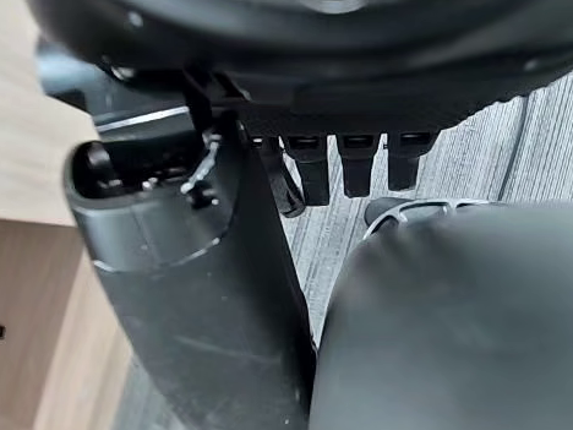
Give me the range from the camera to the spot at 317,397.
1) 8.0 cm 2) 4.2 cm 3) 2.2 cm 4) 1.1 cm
1
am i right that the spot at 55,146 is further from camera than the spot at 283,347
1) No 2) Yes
2
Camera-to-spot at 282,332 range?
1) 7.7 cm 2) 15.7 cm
1
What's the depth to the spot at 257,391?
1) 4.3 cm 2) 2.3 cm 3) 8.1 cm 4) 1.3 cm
3
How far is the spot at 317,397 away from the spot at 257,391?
1.3 cm
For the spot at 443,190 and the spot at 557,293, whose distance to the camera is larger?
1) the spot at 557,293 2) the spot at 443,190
2
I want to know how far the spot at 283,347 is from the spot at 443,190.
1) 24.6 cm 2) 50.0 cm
2
